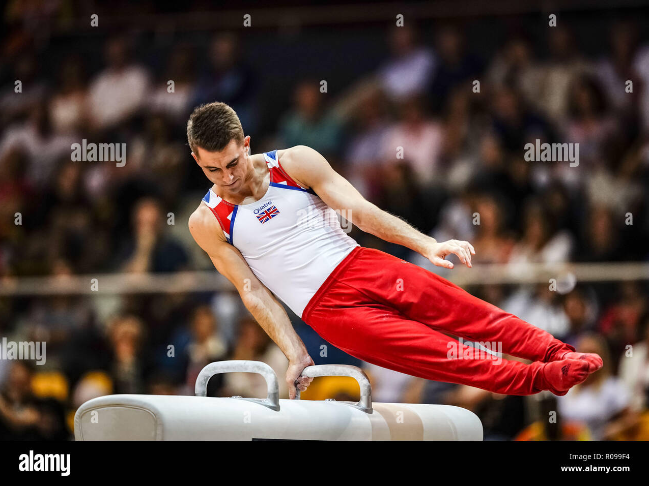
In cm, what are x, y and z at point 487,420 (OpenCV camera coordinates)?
(105, 115, 1020)

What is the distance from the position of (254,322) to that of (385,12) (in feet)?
13.4

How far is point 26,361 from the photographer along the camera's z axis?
1263cm

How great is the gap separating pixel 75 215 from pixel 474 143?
3.82 m

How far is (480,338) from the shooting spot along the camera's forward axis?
21.6 feet

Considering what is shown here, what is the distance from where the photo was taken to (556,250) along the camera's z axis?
11625 mm

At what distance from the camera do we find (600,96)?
42.2 ft

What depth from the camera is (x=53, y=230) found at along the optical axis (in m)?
14.3

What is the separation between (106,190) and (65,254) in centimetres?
72

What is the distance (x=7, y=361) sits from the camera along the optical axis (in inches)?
504

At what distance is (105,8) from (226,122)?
10540 mm

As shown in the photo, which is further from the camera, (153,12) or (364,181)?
(153,12)

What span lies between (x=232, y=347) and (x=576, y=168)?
3.05 meters

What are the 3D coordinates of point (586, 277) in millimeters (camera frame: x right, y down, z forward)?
(1795, 236, 10860)

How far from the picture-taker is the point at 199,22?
15.4m

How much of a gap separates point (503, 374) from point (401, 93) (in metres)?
7.93

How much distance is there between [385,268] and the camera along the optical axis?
6.84 metres

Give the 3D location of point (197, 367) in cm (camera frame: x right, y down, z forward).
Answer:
(-95, 93, 1186)

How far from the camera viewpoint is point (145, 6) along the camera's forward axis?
16281 mm
